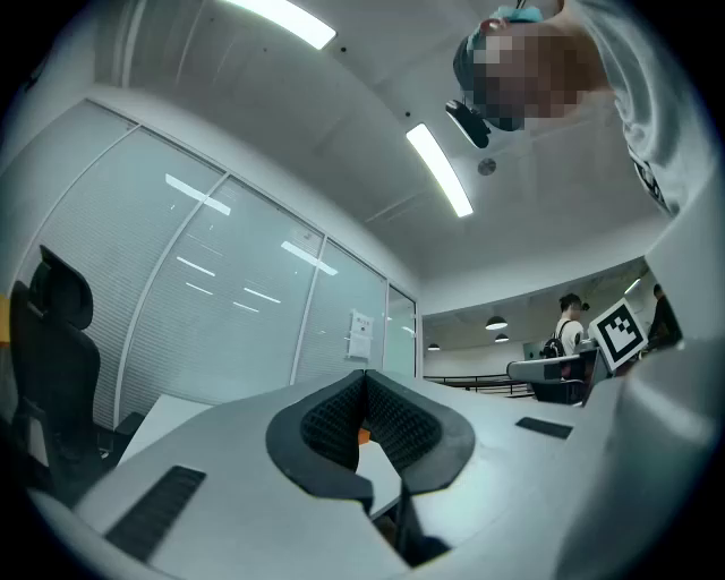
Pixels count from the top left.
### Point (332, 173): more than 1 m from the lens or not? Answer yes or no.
yes

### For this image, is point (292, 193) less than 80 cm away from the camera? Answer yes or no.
no

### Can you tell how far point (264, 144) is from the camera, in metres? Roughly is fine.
roughly 1.47 m

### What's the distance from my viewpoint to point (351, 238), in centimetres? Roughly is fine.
roughly 225 cm

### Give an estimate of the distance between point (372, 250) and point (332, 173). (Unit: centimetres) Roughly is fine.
roughly 133 cm

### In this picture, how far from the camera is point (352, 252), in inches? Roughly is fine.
roughly 85 in

